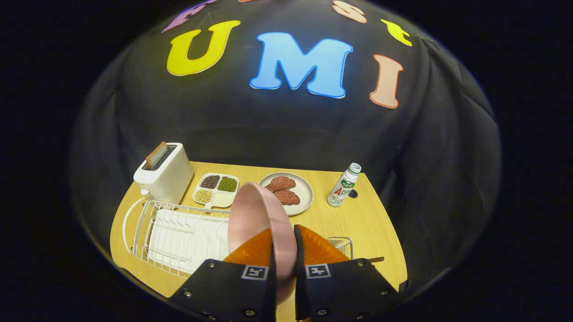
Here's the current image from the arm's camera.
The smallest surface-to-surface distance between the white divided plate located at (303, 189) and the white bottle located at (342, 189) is 5 centimetres.
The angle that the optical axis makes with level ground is 36°.
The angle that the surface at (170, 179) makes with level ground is 86°.
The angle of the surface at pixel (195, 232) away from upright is 89°.
